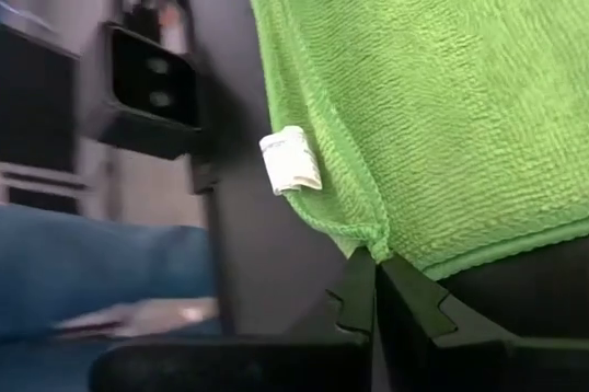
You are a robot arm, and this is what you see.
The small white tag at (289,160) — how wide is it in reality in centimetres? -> Just about 1.7cm.
